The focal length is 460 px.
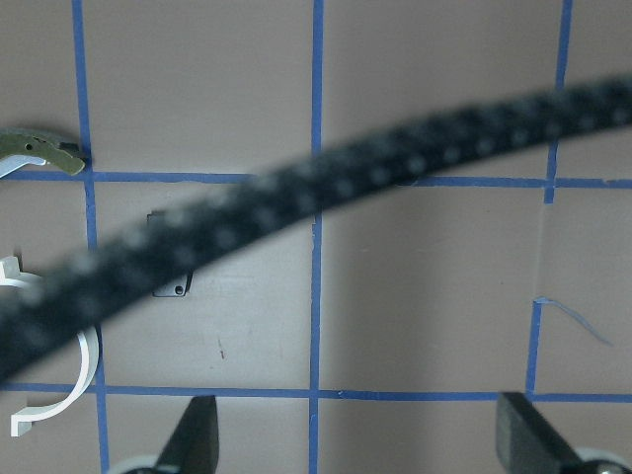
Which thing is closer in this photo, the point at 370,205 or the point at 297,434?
the point at 370,205

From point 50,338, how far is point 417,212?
0.395 metres

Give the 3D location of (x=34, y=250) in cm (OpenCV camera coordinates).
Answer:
(-30.7, 1.2, 49.3)

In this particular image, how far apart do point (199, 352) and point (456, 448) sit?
0.313 meters

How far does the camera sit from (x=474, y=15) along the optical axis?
1.484 ft

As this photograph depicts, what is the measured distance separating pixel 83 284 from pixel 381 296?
412 millimetres

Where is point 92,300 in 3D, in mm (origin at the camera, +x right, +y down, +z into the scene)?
(-53, 14, 107)

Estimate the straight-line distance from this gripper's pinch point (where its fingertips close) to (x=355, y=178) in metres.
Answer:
0.079

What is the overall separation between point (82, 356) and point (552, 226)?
1.713 feet

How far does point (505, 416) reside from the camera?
0.138 m

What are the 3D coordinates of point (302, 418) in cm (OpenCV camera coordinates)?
(-1.8, 20.4, 52.0)

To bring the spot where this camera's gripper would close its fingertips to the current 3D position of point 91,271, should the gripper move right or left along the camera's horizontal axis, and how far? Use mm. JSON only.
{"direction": "left", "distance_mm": 68}

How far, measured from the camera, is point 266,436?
52.5cm

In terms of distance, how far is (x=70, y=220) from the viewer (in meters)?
0.488

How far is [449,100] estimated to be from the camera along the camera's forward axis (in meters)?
0.466

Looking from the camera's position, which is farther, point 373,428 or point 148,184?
point 373,428

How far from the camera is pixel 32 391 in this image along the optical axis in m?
0.518

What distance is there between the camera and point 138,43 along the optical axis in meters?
0.459

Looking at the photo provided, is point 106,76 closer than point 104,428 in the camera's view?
Yes

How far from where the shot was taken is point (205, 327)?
0.505m

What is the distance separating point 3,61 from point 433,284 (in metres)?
0.502

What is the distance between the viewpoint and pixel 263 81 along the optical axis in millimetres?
464

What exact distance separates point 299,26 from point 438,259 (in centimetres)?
27.9

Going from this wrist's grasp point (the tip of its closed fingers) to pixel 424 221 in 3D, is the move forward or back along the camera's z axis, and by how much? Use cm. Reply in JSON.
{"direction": "forward", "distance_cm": 32.4}

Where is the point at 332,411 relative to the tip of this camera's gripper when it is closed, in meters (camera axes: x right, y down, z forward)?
(0.003, 0.138, 0.359)
